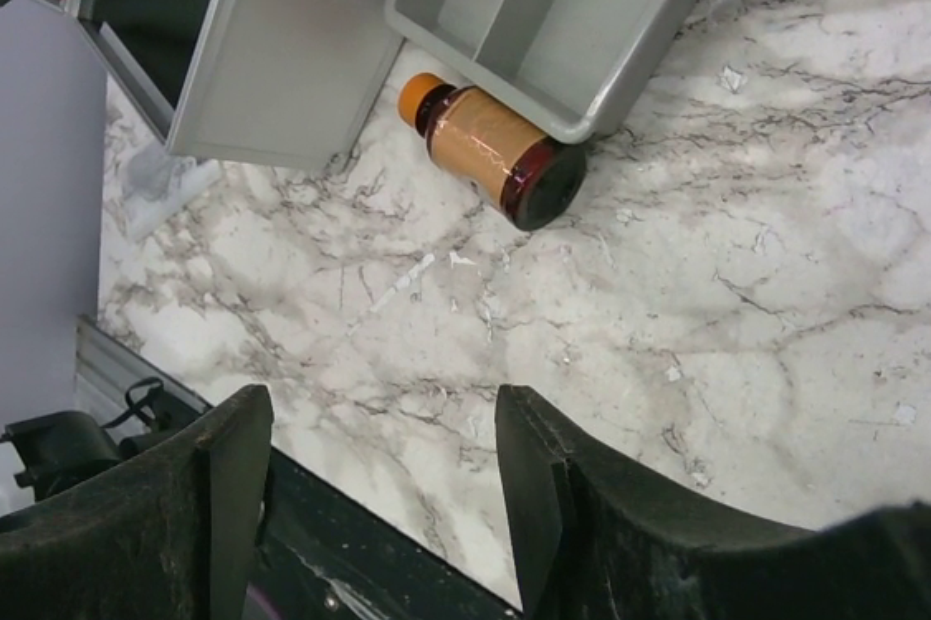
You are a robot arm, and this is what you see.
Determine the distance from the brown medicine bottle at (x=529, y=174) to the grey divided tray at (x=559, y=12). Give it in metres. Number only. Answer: 0.090
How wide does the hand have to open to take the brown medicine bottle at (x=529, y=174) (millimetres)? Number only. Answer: 36
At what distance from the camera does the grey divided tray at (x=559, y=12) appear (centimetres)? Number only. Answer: 30.6
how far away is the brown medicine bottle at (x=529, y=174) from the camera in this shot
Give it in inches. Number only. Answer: 10.9
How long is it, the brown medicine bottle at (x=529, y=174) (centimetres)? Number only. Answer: 10.2
